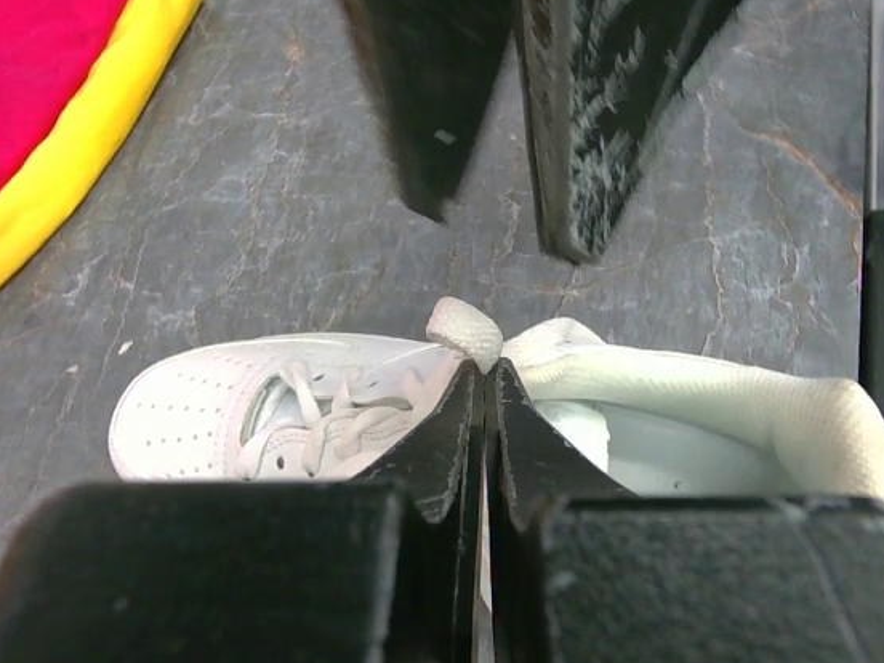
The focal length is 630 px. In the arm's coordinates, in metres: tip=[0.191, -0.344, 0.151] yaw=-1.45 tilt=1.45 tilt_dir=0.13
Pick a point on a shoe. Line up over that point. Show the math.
Shoe: at (301, 405)
Going straight down, the gripper lands at: (528, 514)
Gap right in the image ≈ -0.072 m
Gap up in the image ≈ 0.020 m
Image right, in the arm's axes = (cos(yaw), sin(yaw)) = (cos(-1.45), sin(-1.45)) = (0.121, -0.993)
Image up, in the arm's axes = (-sin(yaw), cos(yaw)) = (0.993, 0.121)
Move = gap right * image right + gap up * image up = -0.072 * (0.121, -0.993) + 0.020 * (0.993, 0.121) = (0.011, 0.074) m
New position = tip + move = (0.191, -0.344) + (0.011, 0.074) = (0.202, -0.270) m
Length of the move = sqrt(0.011^2 + 0.074^2) = 0.075 m
Already lined up (within 0.02 m)? 0.075 >= 0.02, so no
